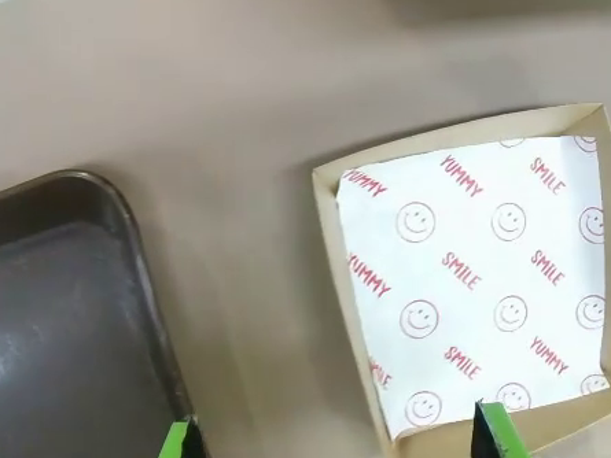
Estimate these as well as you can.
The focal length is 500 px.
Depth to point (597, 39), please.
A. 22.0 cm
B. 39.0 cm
A
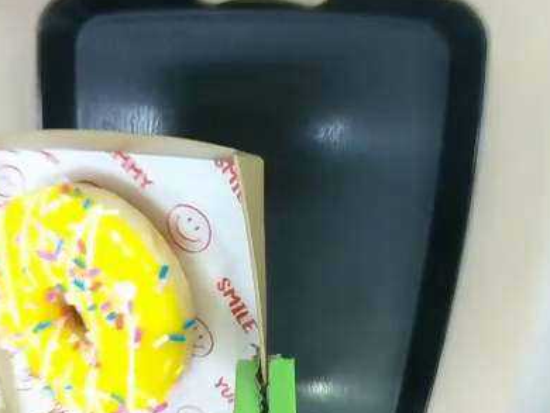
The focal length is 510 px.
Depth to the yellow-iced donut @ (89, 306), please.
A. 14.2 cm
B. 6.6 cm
A
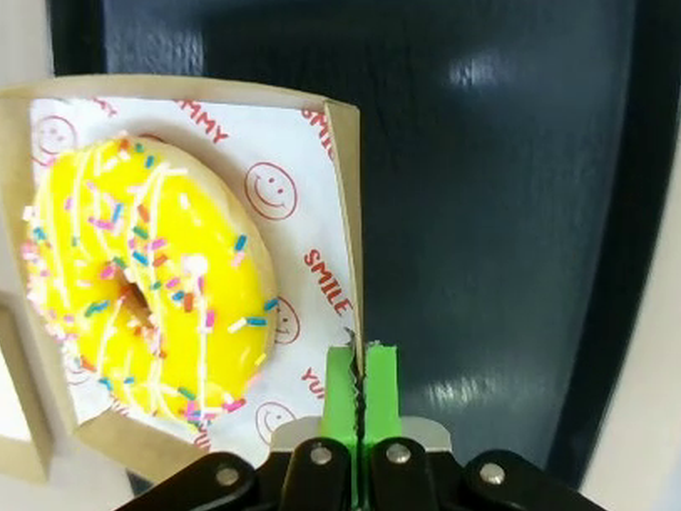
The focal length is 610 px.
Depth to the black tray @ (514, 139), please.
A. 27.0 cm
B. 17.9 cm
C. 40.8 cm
A
